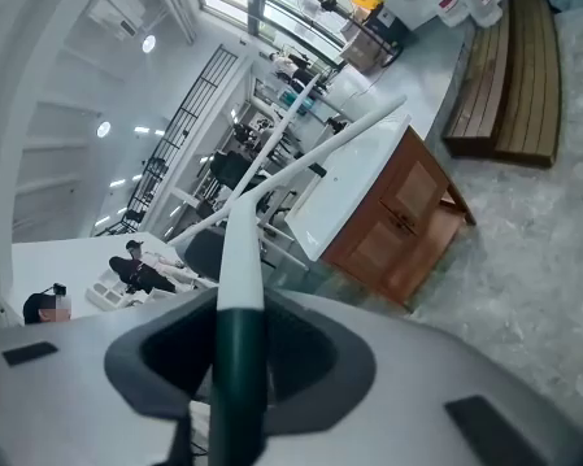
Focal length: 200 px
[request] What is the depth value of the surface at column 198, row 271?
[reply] about 1.47 meters
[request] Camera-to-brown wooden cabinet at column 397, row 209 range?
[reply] about 0.72 meters
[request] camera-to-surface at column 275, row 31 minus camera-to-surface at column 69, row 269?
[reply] about 1.06 meters
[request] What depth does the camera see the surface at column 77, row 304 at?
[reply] about 1.95 meters
